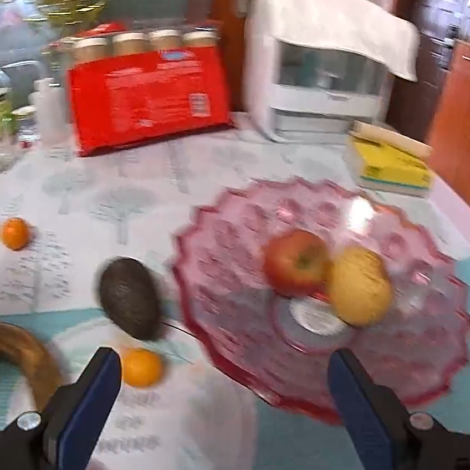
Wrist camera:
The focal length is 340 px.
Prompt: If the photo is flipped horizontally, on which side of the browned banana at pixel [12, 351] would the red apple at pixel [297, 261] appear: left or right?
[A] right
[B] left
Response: [B]

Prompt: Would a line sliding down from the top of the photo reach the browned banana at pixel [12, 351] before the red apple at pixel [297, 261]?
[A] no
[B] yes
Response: [A]

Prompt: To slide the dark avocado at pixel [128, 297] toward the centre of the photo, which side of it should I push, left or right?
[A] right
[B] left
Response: [B]

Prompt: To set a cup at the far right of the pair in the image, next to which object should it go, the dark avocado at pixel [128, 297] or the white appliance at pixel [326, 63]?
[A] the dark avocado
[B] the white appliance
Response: [B]

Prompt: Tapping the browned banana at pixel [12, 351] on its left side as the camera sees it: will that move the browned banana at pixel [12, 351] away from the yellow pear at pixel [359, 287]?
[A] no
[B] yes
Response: [A]

